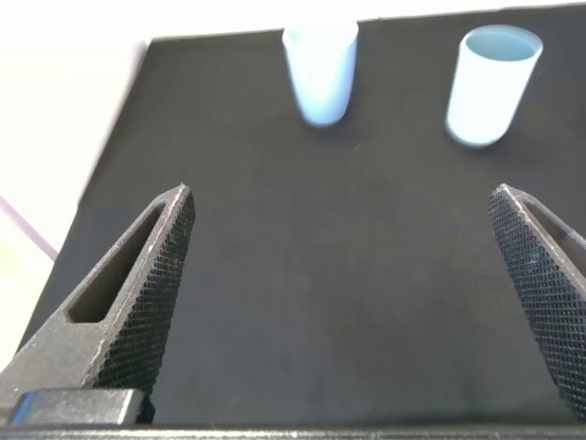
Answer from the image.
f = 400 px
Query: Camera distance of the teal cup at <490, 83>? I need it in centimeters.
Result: Around 36.7 centimeters
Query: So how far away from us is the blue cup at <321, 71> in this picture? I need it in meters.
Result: Around 0.410 meters
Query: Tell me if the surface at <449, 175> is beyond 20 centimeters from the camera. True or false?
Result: True
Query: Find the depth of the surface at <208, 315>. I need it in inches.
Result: Around 13.4 inches
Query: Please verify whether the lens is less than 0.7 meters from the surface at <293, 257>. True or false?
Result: True
